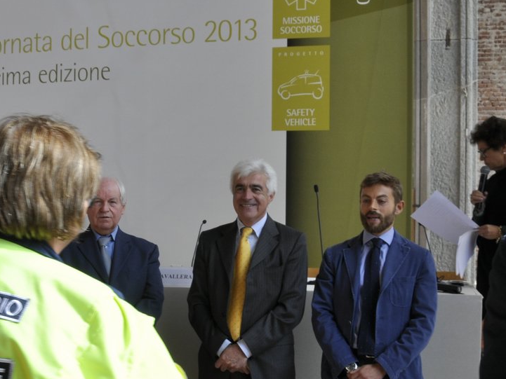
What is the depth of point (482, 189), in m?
5.215
